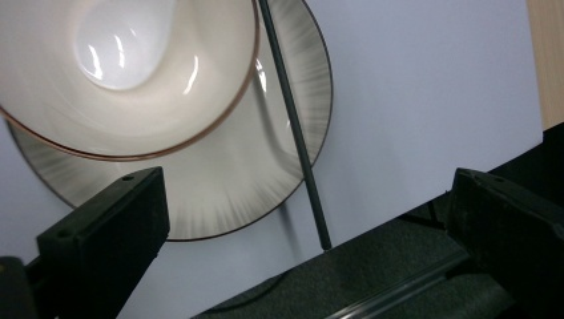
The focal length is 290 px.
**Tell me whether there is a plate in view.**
Yes, there is a plate in view.

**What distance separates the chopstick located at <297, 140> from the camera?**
18.4 centimetres

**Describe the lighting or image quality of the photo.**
Dim and slightly grainy, with bright reflections

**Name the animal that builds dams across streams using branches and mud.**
The beaver builds dams across streams using branches and mud.

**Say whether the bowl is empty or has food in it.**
Empty of food

